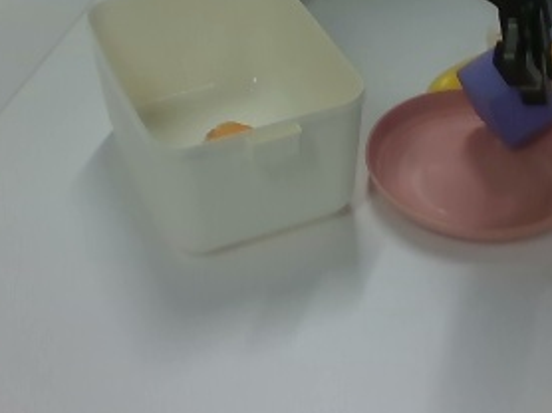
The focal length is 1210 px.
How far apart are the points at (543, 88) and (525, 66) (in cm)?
7.7
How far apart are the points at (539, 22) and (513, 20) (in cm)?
2.8
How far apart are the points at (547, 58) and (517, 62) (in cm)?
10.4
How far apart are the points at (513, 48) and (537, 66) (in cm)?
5.5
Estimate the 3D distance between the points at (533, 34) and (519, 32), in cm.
2.0
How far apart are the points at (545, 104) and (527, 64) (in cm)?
8.9
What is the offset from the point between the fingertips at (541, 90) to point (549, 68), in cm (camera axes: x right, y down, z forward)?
0.7, -1.9, -0.2
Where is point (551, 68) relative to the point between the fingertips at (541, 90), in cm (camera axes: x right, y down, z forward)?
0.8, -1.9, -0.3
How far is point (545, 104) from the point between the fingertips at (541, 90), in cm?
2.2
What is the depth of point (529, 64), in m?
0.983
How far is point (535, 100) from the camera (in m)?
1.048
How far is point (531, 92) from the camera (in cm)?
104.0
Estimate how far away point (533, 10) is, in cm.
99.4
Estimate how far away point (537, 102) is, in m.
1.046
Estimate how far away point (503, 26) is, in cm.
98.2
